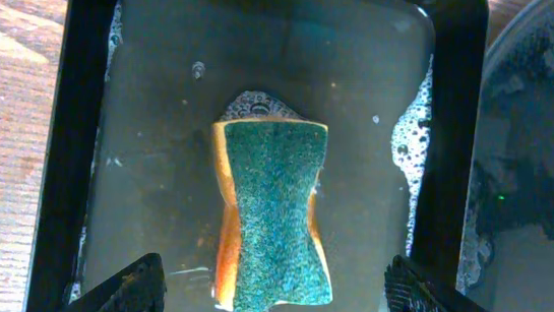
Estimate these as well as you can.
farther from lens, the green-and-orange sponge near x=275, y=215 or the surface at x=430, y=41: the surface at x=430, y=41
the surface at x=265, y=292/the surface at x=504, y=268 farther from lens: the surface at x=504, y=268
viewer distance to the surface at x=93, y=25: 14.4 cm
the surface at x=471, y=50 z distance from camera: 17.4 cm
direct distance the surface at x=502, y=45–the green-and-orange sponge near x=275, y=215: 17.0 cm
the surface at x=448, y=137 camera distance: 18.2 cm
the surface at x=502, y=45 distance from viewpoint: 19.5 cm
